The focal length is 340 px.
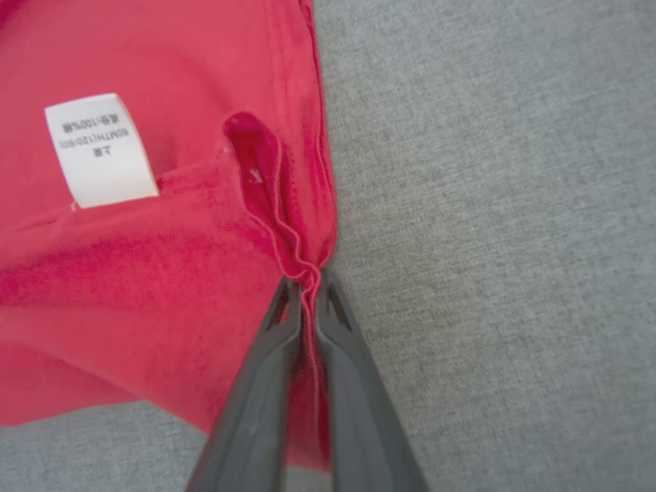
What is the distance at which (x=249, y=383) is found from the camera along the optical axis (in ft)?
0.210

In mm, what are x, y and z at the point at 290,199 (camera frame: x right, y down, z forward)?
(-13, -15, 112)

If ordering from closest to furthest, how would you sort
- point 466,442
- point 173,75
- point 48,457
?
point 466,442, point 48,457, point 173,75

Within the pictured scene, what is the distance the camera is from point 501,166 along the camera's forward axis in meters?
0.105

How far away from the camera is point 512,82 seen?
11.2cm

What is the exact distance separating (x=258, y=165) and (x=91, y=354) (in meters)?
0.089

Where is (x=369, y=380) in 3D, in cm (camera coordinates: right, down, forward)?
(0.8, 2.7, 6.5)

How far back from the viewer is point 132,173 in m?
0.113

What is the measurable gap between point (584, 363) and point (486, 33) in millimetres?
111

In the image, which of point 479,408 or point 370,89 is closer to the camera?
point 479,408

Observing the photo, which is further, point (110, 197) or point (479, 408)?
point (110, 197)

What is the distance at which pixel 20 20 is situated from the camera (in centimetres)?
17.3

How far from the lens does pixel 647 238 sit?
9.3 centimetres

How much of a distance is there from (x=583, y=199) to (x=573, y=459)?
73mm

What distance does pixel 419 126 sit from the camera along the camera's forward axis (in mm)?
113

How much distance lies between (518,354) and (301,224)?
2.94 inches

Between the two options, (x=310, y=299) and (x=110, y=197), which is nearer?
(x=310, y=299)

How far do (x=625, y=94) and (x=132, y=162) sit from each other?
160 mm

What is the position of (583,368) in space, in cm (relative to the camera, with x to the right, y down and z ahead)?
(7.0, 3.3, 8.8)

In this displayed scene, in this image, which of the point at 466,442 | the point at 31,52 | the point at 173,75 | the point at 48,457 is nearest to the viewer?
the point at 466,442

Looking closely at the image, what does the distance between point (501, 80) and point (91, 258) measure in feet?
0.518

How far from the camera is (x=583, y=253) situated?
95mm

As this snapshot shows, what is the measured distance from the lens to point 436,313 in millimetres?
98
